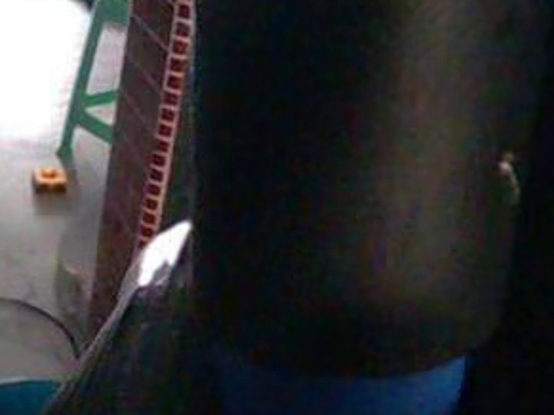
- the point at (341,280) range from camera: 5.7cm.
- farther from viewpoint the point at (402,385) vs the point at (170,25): The point at (170,25).
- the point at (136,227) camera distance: 89.0cm.
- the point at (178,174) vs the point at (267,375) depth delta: 76.5cm.
